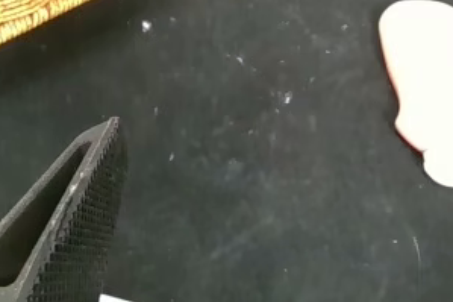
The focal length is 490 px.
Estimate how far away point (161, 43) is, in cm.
27.3
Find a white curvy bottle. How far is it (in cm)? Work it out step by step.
Pixel: (420, 25)
Edges: (417, 0), (448, 185)
Size in pixels = sqrt((448 - 417)**2 + (185 - 0)**2) = 188 px
Actual size ~ 11.6 cm
Distance from the camera = focal length * actual size / size in pixels = 490 * 11.6 / 188 = 30.2 cm
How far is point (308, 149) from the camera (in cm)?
27.7
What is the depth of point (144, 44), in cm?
27.0
